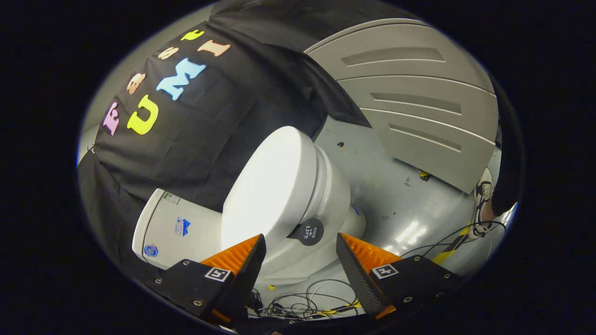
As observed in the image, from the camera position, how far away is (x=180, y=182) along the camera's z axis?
89.4 cm

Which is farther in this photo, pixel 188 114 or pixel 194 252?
pixel 188 114

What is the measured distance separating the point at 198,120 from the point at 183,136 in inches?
6.54

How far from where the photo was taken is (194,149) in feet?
2.896

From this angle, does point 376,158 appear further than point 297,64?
No

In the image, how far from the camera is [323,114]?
3.858 feet

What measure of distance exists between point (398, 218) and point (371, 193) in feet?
0.540

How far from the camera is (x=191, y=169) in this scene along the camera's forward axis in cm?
91.4

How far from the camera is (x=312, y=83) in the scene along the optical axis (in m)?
0.973

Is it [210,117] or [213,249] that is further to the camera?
[210,117]

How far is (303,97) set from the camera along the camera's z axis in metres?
1.092

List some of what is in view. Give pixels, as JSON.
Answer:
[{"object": "toilet lid", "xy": [270, 186]}, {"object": "tank", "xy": [170, 228]}, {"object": "bowl", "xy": [333, 195]}]

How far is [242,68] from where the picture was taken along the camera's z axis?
0.811 m

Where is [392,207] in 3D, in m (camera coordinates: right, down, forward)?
(0.314, 0.136, 0.453)

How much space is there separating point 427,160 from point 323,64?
379 millimetres

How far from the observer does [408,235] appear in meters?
0.359

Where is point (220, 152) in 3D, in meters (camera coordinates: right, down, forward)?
(-0.579, -0.175, 0.974)

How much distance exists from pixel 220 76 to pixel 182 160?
76.5 cm
